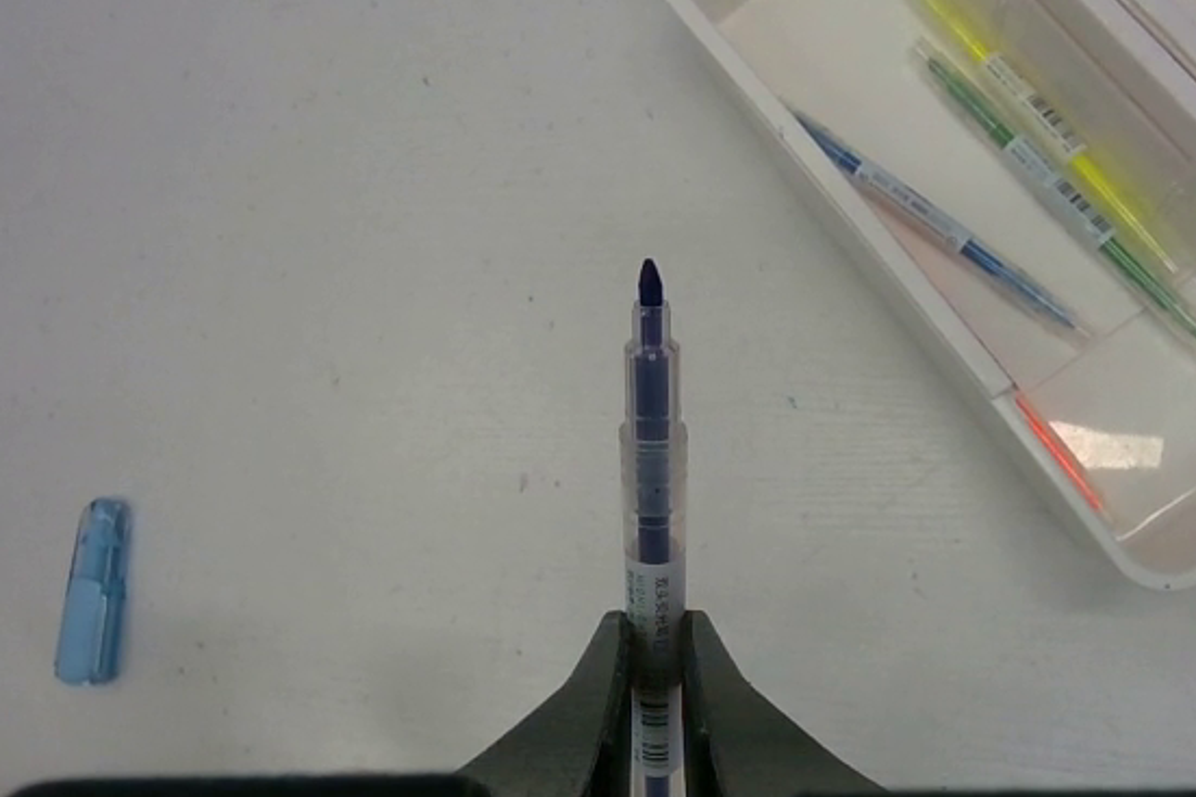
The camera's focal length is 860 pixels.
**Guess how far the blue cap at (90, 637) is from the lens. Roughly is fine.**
15 in

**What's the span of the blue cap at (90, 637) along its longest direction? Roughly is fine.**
3 in

